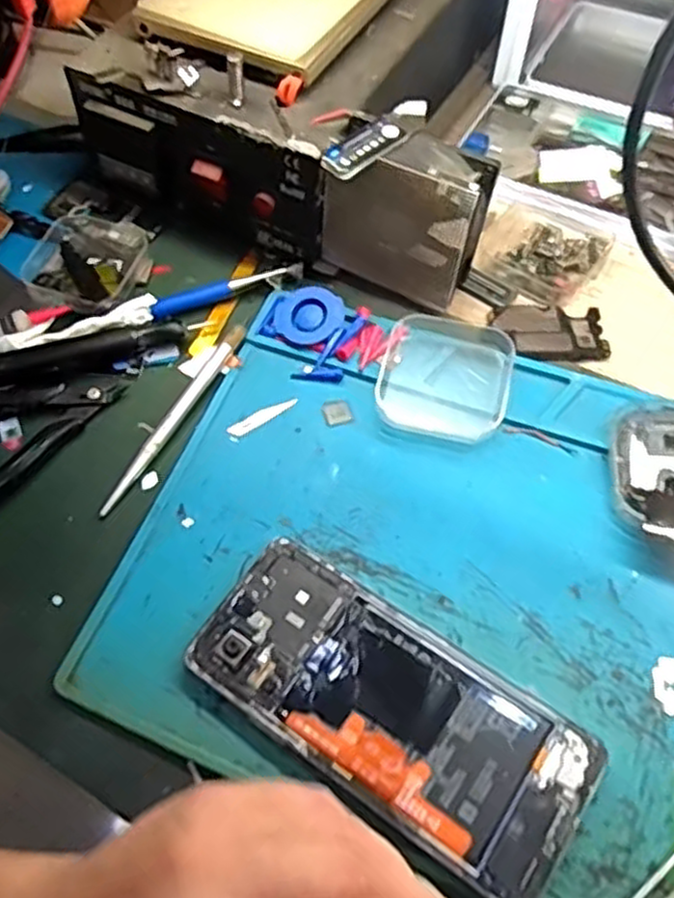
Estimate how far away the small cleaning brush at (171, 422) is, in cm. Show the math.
Edge pixels: (242, 327), (98, 516)
Physical size parallel to the image plane ≈ 12.5 cm
Size in the image = √((242 - 98)² + (516 - 327)²) = 238 px
Focal length ≈ 770 px
Distance = focal length × physical size / size in the image = 770 × 12.5 / 238 = 40.4 cm
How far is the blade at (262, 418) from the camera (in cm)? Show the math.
Edge pixels: (229, 435), (295, 398)
Physical size parallel to the image plane ≈ 4.0 cm
Size in the image = √((295 - 229)² + (435 - 398)²) = 76 px
Distance = focal length × physical size / size in the image = 770 × 4.0 / 76 = 40.5 cm
